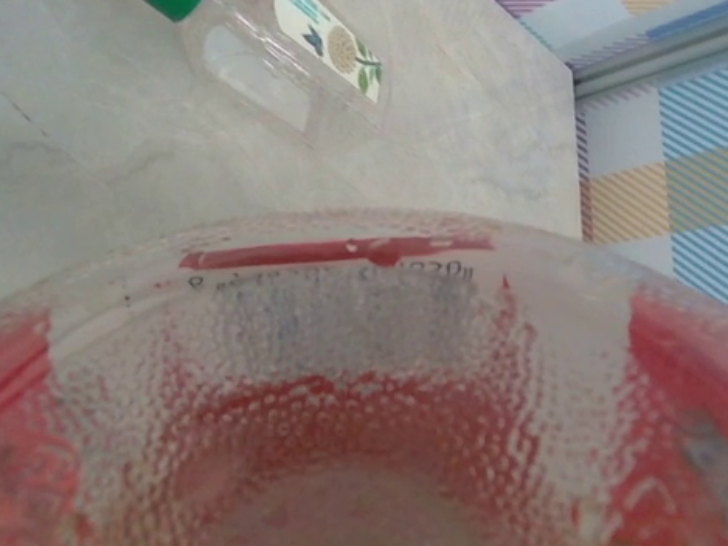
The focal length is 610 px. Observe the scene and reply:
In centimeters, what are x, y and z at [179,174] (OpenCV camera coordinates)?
(-9.2, -4.9, 30.5)

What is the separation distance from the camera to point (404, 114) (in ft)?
1.51

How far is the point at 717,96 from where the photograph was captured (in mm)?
697

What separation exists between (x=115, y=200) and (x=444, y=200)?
10.89 inches

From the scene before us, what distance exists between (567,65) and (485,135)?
0.29 meters

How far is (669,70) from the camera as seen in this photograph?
71.7 cm

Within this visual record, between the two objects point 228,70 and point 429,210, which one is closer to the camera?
point 228,70

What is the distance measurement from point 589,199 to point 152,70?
0.61 meters

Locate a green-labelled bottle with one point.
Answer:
(253, 31)

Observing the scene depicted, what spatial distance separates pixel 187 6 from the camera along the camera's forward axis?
0.28m

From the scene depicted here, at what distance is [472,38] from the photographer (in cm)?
55.9

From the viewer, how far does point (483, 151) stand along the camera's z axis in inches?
21.49

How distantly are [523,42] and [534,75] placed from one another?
0.114ft

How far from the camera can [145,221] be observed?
0.939ft

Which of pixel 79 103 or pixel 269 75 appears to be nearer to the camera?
pixel 79 103

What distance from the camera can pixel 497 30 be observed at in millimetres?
598

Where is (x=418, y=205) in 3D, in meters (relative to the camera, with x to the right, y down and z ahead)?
(0.040, -0.050, 0.458)

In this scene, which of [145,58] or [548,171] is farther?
[548,171]
